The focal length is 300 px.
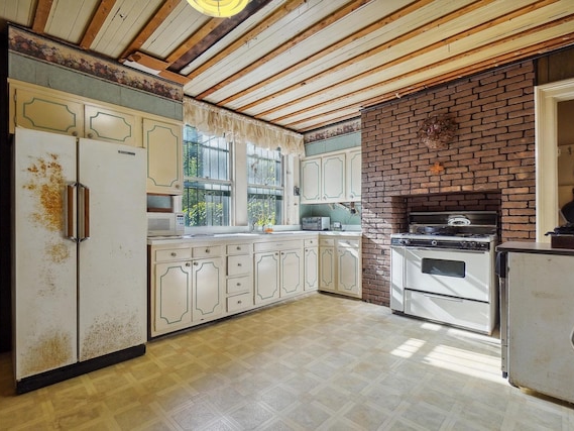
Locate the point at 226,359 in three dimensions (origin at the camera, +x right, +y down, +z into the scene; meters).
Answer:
(-0.49, 1.16, 2.39)

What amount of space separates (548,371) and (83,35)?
4.10 m

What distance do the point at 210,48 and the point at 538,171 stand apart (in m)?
3.17

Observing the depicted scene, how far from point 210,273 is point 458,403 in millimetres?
2310

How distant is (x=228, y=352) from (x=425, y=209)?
288cm

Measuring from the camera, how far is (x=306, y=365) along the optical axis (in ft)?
7.53

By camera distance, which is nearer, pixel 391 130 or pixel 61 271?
pixel 61 271

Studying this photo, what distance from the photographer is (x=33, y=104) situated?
2.35 metres

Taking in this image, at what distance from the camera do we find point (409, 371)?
223 cm

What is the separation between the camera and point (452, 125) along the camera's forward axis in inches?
131

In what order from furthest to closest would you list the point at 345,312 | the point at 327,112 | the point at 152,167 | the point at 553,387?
the point at 327,112, the point at 345,312, the point at 152,167, the point at 553,387

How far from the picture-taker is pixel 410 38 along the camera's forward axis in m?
2.51

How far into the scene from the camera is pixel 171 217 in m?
3.40

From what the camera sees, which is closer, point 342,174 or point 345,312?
point 345,312

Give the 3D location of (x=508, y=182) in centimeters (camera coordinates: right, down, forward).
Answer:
(218, -33, 302)

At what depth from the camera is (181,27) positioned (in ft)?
7.56

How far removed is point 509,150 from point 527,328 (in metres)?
1.82

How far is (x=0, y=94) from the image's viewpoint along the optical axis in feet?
7.96

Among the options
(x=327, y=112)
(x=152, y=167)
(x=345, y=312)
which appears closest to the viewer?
(x=152, y=167)

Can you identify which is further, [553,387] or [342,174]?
[342,174]

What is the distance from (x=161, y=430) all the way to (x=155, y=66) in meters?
2.93

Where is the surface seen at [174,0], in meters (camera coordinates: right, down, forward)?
(-0.76, -1.44, 1.99)

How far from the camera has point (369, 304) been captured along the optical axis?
3.92 m
